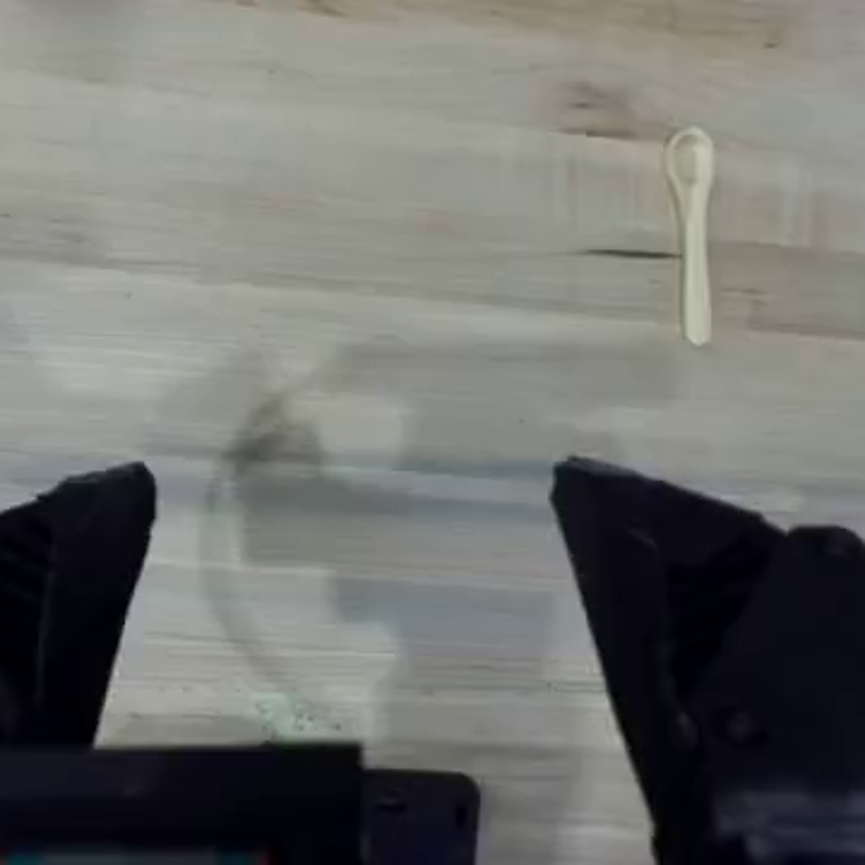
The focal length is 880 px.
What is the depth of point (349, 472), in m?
0.447
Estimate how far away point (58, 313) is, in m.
0.434
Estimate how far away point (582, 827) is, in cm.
46.4
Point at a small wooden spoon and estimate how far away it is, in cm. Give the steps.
Position in the image: (690, 147)
Opposite edges: (689, 128), (689, 339)
Size in pixels = 339 − 128 = 211 px
True size ≈ 10.9 cm
Depth = focal length × true size ÷ size in pixels = 880 × 10.9 ÷ 211 = 45.5 cm
